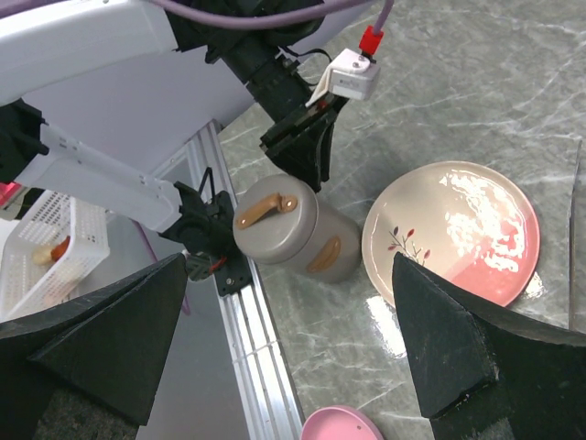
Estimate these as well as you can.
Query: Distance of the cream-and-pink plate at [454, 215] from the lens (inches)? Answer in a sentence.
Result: The camera is separated from the cream-and-pink plate by 17.9 inches.
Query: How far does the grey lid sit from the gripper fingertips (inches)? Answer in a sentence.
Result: Measured from the fingertips, the grey lid is 9.6 inches away.
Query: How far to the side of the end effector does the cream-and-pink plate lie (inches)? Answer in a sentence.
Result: The lateral move that lines the hand up with the cream-and-pink plate is 7.9 inches right.
